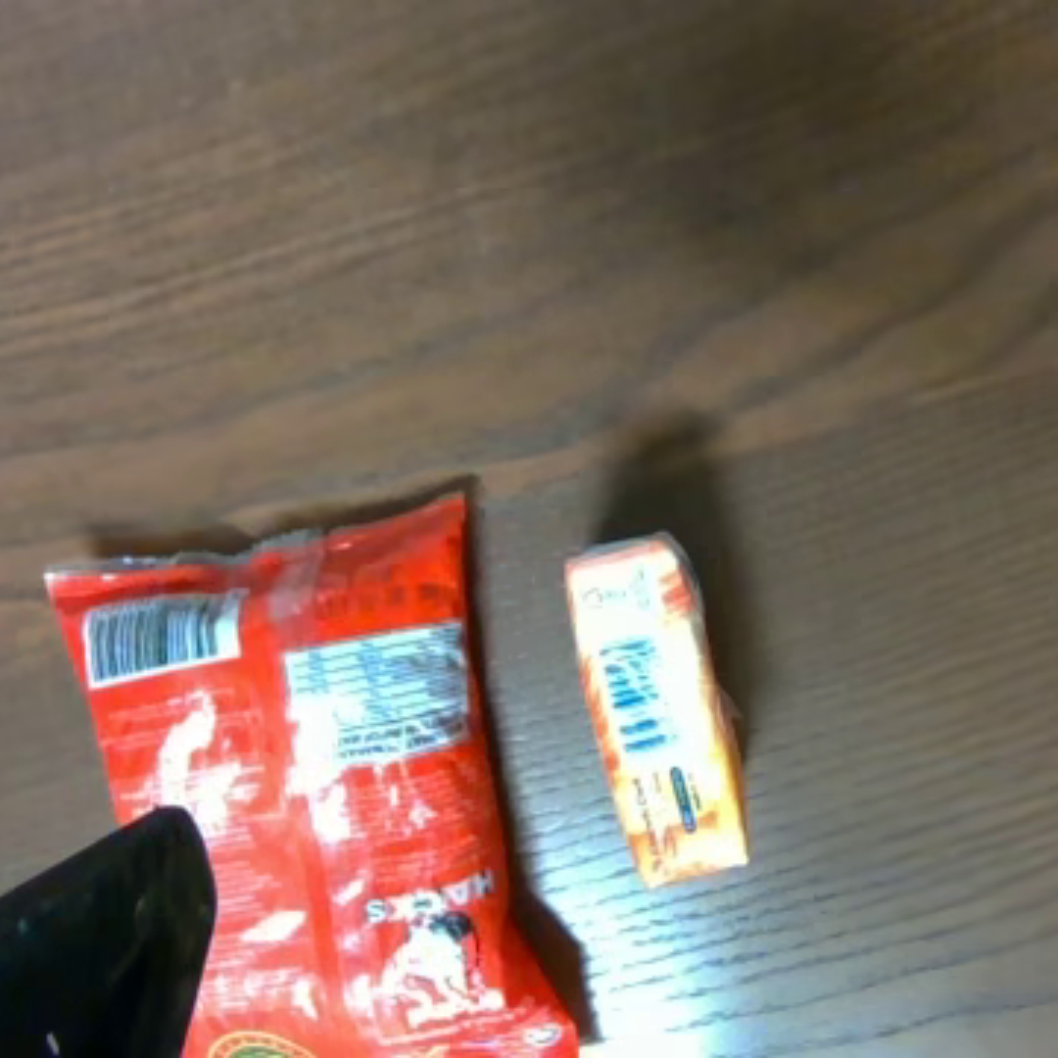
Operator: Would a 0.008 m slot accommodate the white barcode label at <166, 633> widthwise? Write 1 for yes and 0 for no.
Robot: 0
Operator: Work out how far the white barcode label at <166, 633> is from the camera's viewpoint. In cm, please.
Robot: 23.5 cm
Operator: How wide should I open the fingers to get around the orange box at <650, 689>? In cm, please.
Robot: 2.8 cm
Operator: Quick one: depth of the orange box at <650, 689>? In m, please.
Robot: 0.208 m
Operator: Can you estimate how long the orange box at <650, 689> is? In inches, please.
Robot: 3.0 in
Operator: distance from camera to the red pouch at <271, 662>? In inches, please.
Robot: 9.1 in
